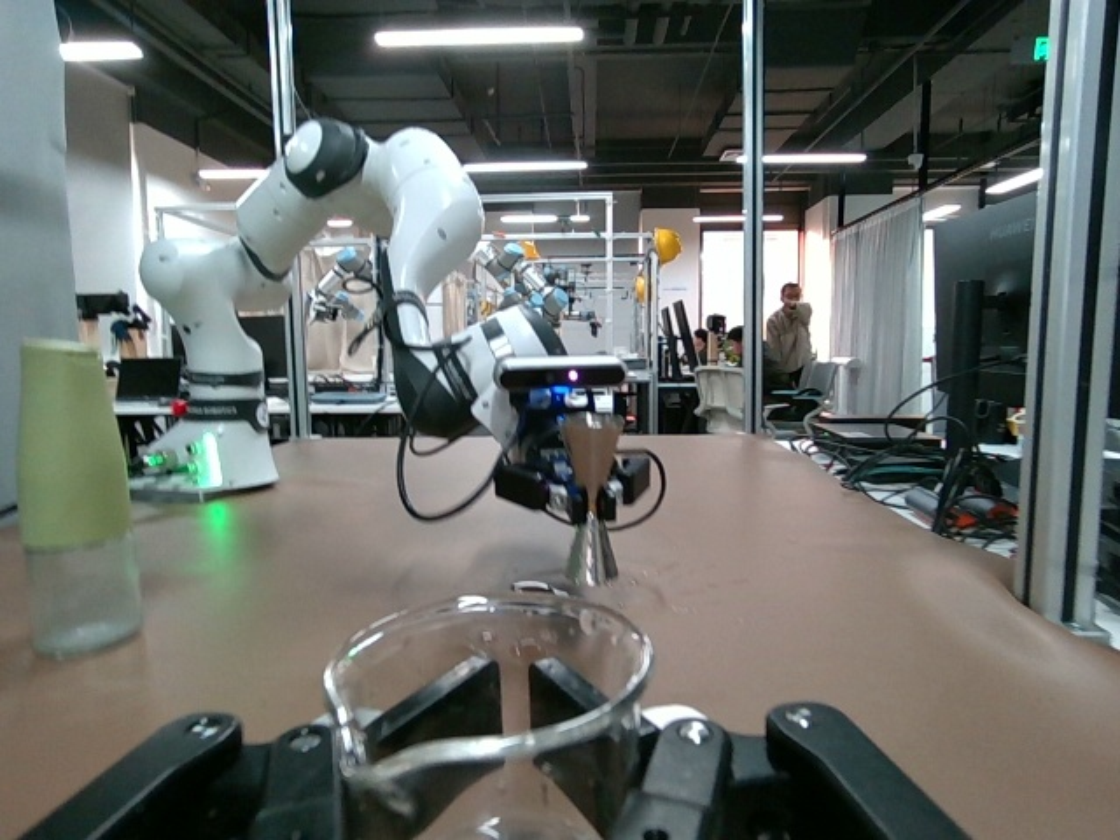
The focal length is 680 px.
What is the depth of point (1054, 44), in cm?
50.1
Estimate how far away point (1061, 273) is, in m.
0.516
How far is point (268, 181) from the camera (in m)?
0.916
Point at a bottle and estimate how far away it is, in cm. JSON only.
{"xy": [74, 497], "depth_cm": 49.4}
